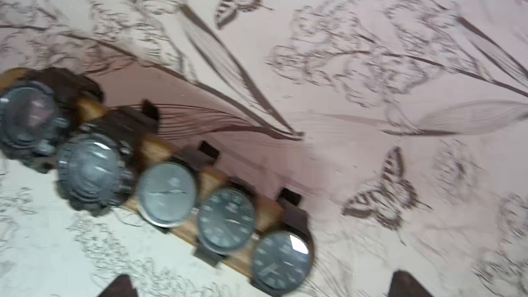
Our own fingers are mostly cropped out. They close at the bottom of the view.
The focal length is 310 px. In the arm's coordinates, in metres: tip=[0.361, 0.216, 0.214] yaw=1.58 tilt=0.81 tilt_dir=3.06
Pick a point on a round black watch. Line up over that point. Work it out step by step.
Round black watch: pixel (34, 116)
Going straight down, the gripper lands at: (247, 261)
Offset right in the image ~ -0.140 m
Offset up in the image ~ 0.082 m
Image right, in the arm's axes = (cos(yaw), sin(yaw)) = (cos(1.58), sin(1.58)) = (-0.009, 1.000)
Image up, in the arm's axes = (-sin(yaw), cos(yaw)) = (-1.000, -0.009)
Move = offset right * image right + offset up * image up = -0.140 * (-0.009, 1.000) + 0.082 * (-1.000, -0.009) = (-0.081, -0.141) m
Target = tip + move = (0.361, 0.216) + (-0.081, -0.141) = (0.280, 0.075) m
Length of the move = sqrt((-0.081)**2 + (-0.141)**2) = 0.163 m
Lined up before the move (within 0.02 m)? 0.163 >= 0.02, so no
